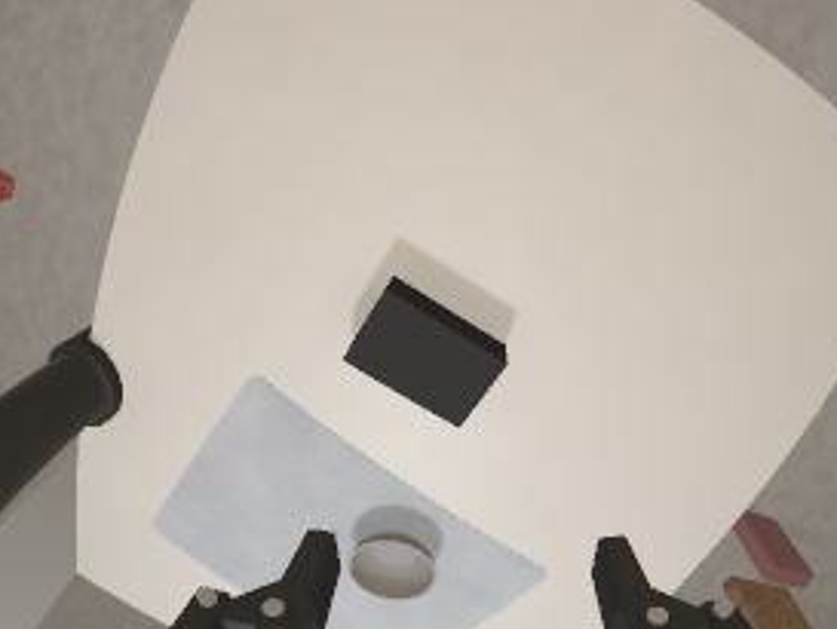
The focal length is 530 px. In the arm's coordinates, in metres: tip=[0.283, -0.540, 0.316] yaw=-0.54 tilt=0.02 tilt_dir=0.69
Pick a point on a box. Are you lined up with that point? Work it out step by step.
Box: pixel (427, 354)
Where the gripper would land: (469, 265)
Gap right in the image ≈ -0.029 m
Gap up in the image ≈ -0.057 m
Image right, in the arm's axes = (cos(yaw), sin(yaw)) = (cos(-0.54), sin(-0.54)) = (0.858, -0.514)
Image up, in the arm's axes = (-sin(yaw), cos(yaw)) = (0.514, 0.858)
Move = gap right * image right + gap up * image up = -0.029 * (0.858, -0.514) + (-0.057) * (0.514, 0.858) = (-0.054, -0.034) m
Goal = tip + move = (0.283, -0.540) + (-0.054, -0.034) = (0.229, -0.574) m
Distance to move = sqrt((-0.054)^2 + (-0.034)^2) = 0.064 m
Lined up (within 0.02 m)? 0.064 >= 0.02, so no
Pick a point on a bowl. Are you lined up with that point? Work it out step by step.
Bowl: pixel (393, 566)
Where the gripper would land: (469, 265)
Gap right in the image ≈ -0.071 m
Gap up in the image ≈ -0.308 m
Image right, in the arm's axes = (cos(yaw), sin(yaw)) = (cos(-0.54), sin(-0.54)) = (0.858, -0.514)
Image up, in the arm's axes = (-sin(yaw), cos(yaw)) = (0.514, 0.858)
Move = gap right * image right + gap up * image up = -0.071 * (0.858, -0.514) + (-0.308) * (0.514, 0.858) = (-0.219, -0.228) m
Goal = tip + move = (0.283, -0.540) + (-0.219, -0.228) = (0.064, -0.768) m
Distance to move = sqrt((-0.219)^2 + (-0.228)^2) = 0.316 m
Lined up (within 0.02 m)? 0.316 >= 0.02, so no
